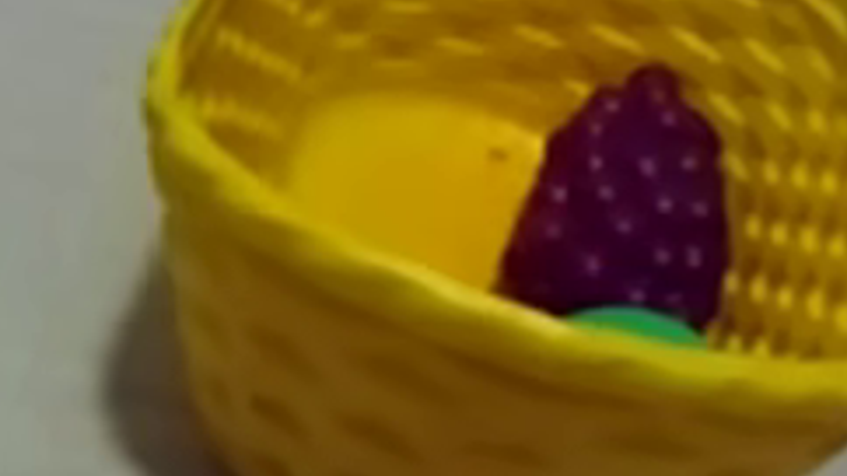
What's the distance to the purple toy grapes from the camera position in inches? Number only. 14.2
